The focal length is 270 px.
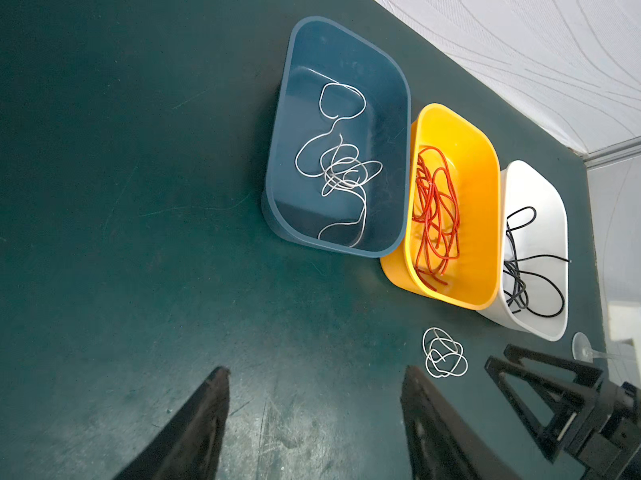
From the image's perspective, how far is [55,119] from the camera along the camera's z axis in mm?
226

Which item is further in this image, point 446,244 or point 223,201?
point 446,244

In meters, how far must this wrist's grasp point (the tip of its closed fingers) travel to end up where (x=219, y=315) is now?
0.193

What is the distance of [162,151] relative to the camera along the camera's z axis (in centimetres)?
26.0

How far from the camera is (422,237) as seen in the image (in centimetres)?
39.1

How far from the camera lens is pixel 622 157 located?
0.657 metres

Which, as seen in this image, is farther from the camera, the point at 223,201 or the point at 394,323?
the point at 394,323

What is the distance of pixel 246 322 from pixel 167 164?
0.167m

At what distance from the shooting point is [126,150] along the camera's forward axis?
0.247 metres

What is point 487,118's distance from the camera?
0.523 meters

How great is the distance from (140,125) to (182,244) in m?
0.117

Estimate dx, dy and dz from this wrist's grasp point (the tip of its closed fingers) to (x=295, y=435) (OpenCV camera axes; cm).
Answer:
(-2.4, 13.8, 18.1)

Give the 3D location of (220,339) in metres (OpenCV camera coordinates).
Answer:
(-0.097, 0.089, 0.259)

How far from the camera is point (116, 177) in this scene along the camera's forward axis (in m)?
0.240

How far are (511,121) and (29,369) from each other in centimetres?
78.2

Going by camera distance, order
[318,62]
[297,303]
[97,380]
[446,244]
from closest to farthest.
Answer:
[97,380], [297,303], [318,62], [446,244]

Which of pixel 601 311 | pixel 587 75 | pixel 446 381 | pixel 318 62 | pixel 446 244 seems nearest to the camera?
pixel 318 62

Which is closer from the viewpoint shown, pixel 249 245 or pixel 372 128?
pixel 249 245

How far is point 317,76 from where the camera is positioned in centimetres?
34.9

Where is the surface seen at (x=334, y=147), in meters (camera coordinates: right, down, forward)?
(0.018, -0.114, 0.348)

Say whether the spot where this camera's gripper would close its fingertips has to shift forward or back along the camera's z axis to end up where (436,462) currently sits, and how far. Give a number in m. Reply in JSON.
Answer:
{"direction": "back", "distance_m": 0.021}

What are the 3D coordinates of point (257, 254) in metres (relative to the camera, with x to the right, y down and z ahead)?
(-0.068, 0.014, 0.287)

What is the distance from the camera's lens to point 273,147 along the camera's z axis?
239 mm

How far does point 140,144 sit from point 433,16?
0.494m

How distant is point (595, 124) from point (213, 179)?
2.670 ft

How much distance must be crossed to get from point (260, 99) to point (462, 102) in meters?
0.386

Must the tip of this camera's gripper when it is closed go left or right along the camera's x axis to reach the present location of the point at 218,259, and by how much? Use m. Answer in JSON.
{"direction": "left", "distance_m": 0.101}
